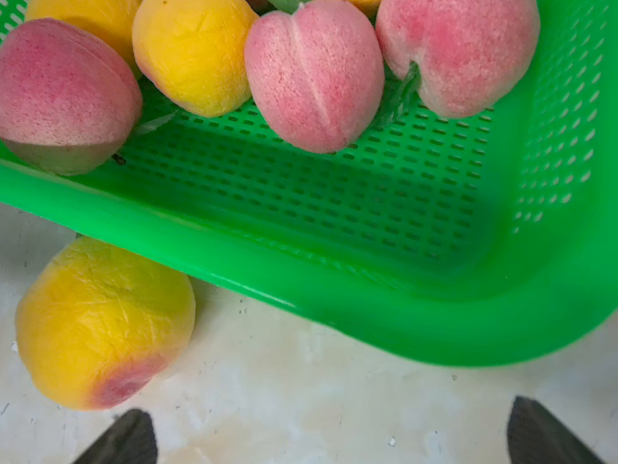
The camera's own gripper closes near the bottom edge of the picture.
[INFO] forward TCP travel left to the perforated plastic basket at (393, 318) (millimeters): 43
[INFO] the perforated plastic basket at (393, 318) lateral offset from the jaws (millimeters; positive means right): +19
